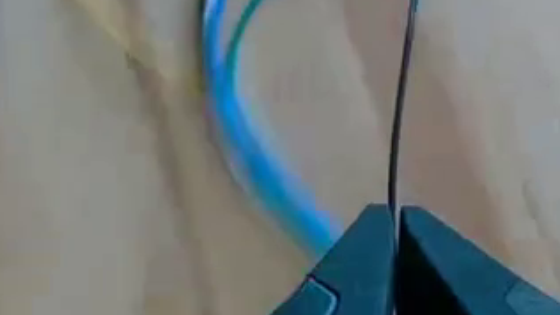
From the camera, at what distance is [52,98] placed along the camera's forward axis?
0.24 meters

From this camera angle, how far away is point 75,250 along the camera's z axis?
0.23 m

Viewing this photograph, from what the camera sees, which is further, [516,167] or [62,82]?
[62,82]

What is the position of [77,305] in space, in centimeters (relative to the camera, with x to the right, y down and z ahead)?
(-7.5, 5.5, 22.6)

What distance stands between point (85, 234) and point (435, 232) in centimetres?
17.2

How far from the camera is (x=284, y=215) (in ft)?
0.72

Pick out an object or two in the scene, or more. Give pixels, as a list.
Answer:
- thin black zip tie (397, 122)

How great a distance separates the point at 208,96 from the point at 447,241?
15.8 centimetres

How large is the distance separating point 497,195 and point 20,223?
18.2 cm

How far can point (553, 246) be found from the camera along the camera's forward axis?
20.2cm

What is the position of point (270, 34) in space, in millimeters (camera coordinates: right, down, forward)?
(-3, -49, 229)

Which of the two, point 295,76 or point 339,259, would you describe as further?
point 295,76

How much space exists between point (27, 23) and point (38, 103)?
0.112ft

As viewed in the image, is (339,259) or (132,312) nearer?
(339,259)

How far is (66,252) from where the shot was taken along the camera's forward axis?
23.0cm

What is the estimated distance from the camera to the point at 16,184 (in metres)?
0.24

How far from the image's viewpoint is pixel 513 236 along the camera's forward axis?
0.672ft

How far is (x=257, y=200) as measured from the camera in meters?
0.22
